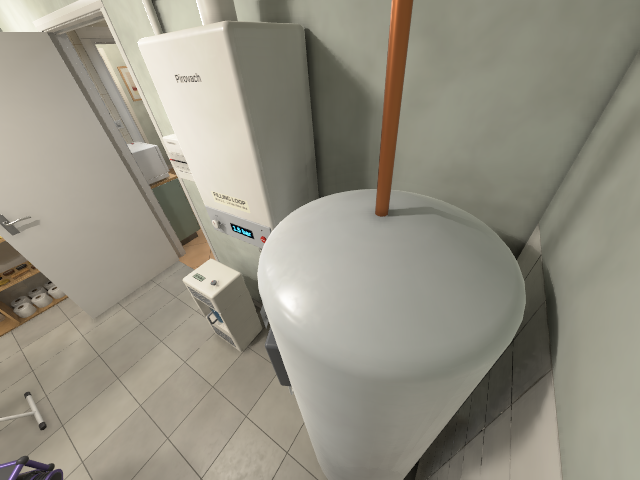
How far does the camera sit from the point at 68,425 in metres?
1.541

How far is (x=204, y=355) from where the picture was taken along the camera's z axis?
1843mm

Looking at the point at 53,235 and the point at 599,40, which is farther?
the point at 53,235

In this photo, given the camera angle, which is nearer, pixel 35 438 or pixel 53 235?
pixel 35 438

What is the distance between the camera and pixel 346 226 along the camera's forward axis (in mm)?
452

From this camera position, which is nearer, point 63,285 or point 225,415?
point 225,415

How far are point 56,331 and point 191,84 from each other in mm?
2733

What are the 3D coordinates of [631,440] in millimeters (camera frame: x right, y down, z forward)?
(281, 181, 217)

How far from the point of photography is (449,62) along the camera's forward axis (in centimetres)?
58.1

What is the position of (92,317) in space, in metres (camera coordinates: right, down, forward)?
(-2.051, 0.699, 2.171)

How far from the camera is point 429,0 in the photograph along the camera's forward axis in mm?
541

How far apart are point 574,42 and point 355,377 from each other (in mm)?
741

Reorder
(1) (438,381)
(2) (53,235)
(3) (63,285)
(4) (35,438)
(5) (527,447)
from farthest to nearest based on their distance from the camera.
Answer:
(3) (63,285) > (2) (53,235) > (4) (35,438) > (5) (527,447) > (1) (438,381)

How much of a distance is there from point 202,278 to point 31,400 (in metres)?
1.493

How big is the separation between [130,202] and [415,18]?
2.542 metres

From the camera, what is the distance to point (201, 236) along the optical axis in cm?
311.1

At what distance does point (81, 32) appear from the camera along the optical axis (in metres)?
2.210

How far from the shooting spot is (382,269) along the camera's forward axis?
1.258ft

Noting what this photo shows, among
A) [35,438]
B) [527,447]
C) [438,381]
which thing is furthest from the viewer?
[35,438]

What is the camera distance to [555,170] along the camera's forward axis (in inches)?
23.04

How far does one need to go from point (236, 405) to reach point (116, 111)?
3118 mm

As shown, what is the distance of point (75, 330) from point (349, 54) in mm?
2954

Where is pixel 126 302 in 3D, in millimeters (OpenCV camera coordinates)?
(-1865, 602, 2321)
